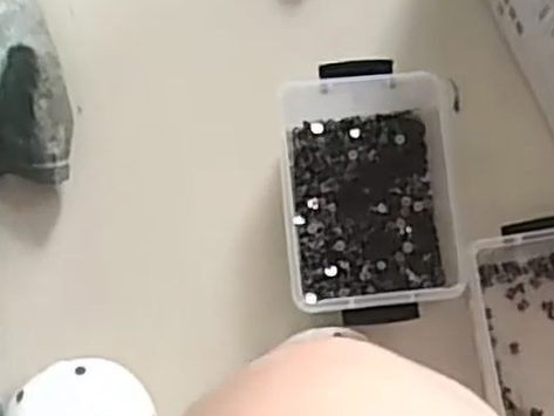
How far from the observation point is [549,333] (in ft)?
2.13

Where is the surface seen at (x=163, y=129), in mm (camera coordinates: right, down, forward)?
(-89, -63, 705)

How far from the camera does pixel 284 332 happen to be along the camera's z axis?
2.180 ft

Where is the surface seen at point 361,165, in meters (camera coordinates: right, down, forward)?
(0.070, -0.033, 0.673)

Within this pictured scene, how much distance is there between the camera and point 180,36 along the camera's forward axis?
727 mm

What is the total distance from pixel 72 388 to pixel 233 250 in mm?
163

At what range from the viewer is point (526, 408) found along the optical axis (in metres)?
0.64

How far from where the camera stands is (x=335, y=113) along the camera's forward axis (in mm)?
684

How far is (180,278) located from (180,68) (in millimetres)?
176

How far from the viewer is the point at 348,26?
713mm

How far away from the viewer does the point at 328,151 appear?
0.68 meters

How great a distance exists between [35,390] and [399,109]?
0.35m

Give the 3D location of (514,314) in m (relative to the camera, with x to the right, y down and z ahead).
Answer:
(0.192, 0.086, 0.653)

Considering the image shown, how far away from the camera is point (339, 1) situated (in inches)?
28.20

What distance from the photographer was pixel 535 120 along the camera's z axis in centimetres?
68.0

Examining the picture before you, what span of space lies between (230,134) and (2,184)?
182mm

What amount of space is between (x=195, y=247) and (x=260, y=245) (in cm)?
5.2
